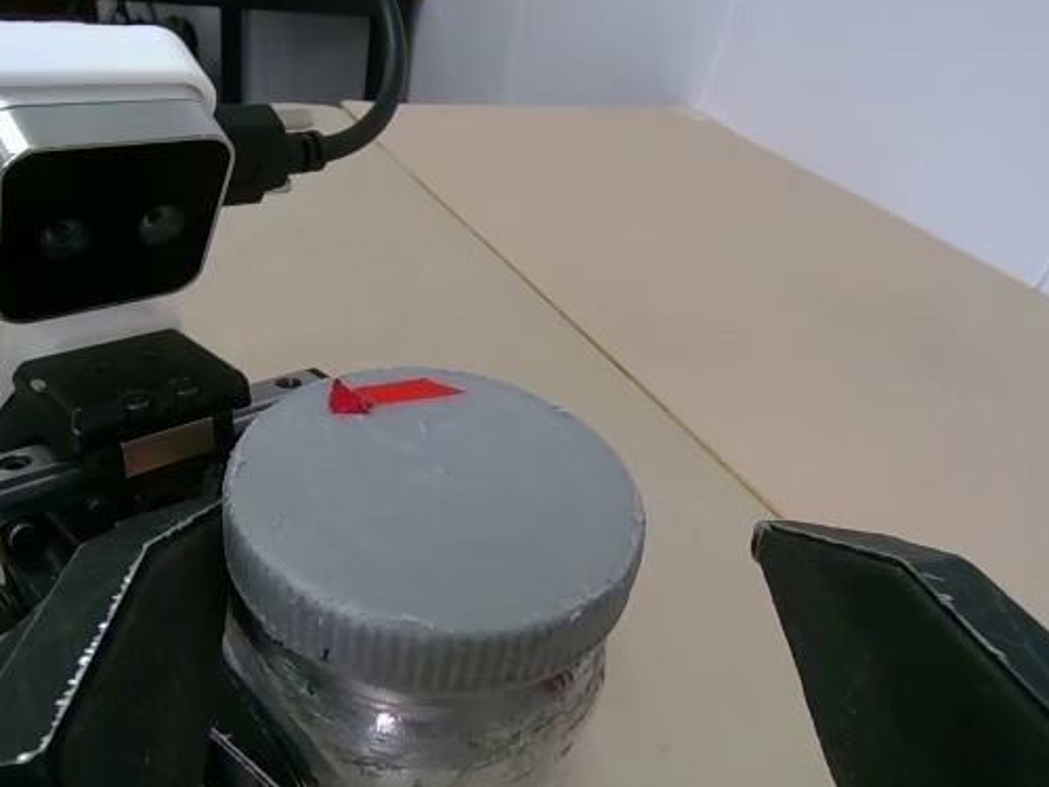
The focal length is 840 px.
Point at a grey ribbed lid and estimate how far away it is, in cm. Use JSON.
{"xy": [437, 544], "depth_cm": 8.4}
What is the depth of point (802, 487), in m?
0.35
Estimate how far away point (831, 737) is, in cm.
8.7
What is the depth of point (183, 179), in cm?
14.4
